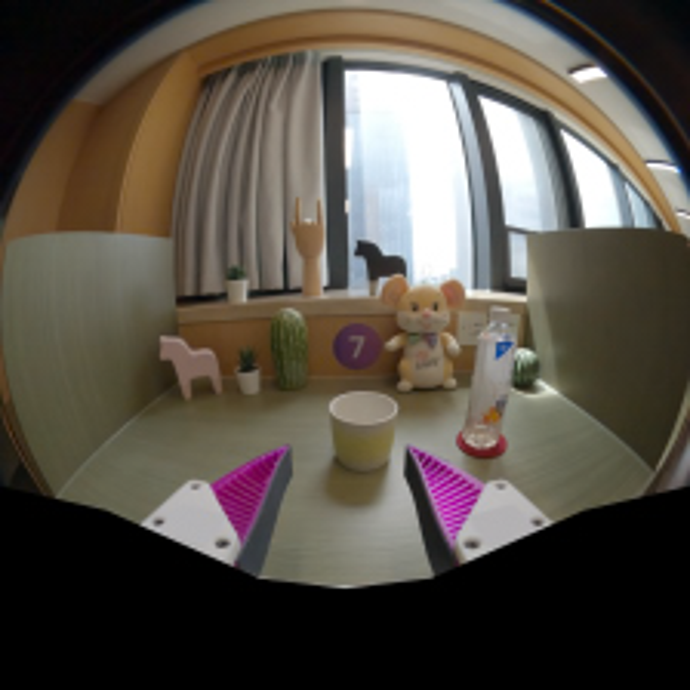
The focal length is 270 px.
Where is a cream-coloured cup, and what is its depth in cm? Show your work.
Pixel: (361, 426)
Opposite edges: (334, 431), (392, 431)
Span in pixels = 392 - 334 = 58 px
Physical span ≈ 7.5 cm
Distance = focal length × physical span / span in pixels = 270 × 7.5 / 58 = 34.9 cm
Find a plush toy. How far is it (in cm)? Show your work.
Pixel: (423, 315)
Opposite edges: (423, 284), (423, 386)
Span in pixels = 386 - 284 = 102 px
Physical span ≈ 22.4 cm
Distance = focal length × physical span / span in pixels = 270 × 22.4 / 102 = 59.3 cm
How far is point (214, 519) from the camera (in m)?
0.071
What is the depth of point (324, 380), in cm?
68.1
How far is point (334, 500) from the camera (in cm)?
29.4
